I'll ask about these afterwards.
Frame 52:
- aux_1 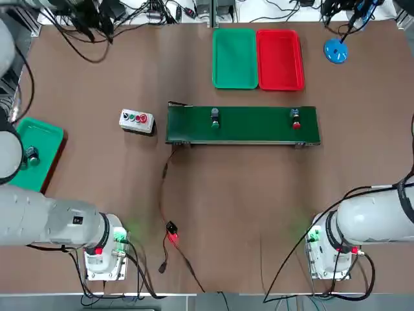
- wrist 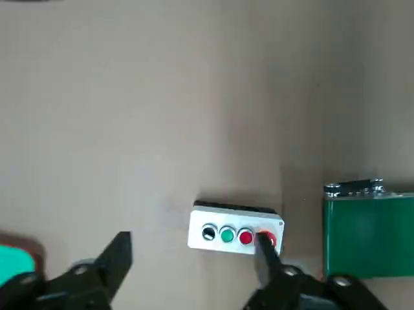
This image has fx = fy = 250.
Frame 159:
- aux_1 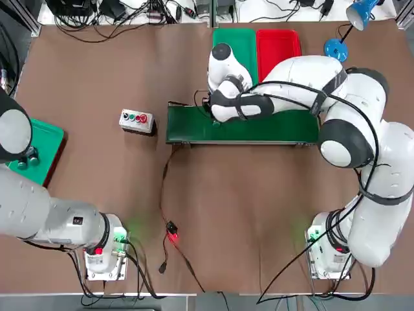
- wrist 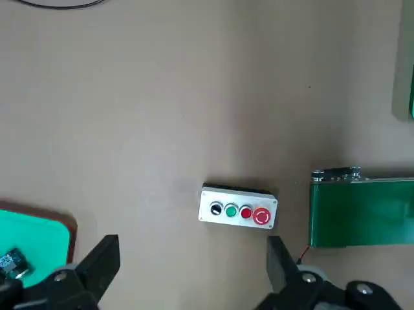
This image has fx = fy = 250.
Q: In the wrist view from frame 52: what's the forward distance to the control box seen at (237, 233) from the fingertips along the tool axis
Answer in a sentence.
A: The approach-axis offset between the TCP and the control box seen at (237, 233) is 28.5 cm.
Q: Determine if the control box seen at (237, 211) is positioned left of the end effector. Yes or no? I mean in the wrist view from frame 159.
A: no
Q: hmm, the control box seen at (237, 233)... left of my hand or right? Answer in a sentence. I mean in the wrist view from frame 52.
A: To reach the control box seen at (237, 233), the hand has to go right.
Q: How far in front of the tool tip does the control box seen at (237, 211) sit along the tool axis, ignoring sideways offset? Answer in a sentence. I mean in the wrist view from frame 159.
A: Projected onto the approach axis, the distance from the fingertips to the control box seen at (237, 211) comes to 38.4 cm.
